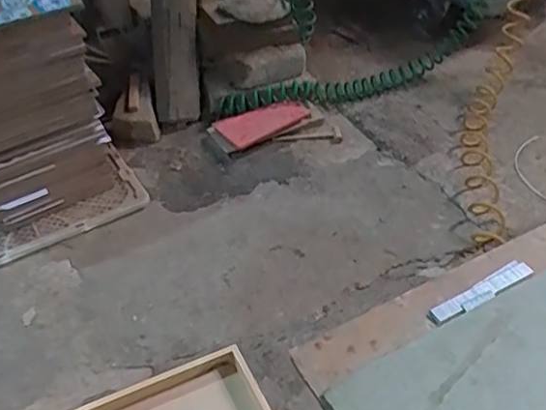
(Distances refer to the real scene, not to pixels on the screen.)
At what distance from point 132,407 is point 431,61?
1203 mm

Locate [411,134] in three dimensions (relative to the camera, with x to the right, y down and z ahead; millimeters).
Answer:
(350, -178, 1504)

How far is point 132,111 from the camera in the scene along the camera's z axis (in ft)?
4.787

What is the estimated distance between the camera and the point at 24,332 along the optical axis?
1.079m

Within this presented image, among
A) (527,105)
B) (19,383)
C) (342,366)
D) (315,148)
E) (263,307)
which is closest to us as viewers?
(342,366)

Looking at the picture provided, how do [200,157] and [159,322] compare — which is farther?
[200,157]

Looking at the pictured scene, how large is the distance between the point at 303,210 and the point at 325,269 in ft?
0.568

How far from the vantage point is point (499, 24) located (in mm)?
1657

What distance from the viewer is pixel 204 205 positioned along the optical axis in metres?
1.314

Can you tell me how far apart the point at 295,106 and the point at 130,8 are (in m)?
0.478

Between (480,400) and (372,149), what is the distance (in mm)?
1031

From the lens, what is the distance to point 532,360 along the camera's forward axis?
1.622 ft

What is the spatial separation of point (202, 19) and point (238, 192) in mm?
434

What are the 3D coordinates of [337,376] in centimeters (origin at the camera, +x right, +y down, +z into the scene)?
(5.4, 14.2, 49.0)

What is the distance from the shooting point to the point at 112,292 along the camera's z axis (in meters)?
1.123

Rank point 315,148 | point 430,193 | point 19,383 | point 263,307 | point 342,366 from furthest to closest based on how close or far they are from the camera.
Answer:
1. point 315,148
2. point 430,193
3. point 263,307
4. point 19,383
5. point 342,366

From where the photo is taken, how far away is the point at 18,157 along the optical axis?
1.172 meters

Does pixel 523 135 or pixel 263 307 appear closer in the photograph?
pixel 263 307

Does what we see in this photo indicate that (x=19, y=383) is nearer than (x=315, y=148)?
Yes

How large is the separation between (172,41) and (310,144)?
1.351 feet

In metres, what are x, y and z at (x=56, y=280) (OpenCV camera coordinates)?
(-0.424, 0.149, 1.166)

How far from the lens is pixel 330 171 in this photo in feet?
4.582

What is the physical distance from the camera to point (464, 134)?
4.857 feet
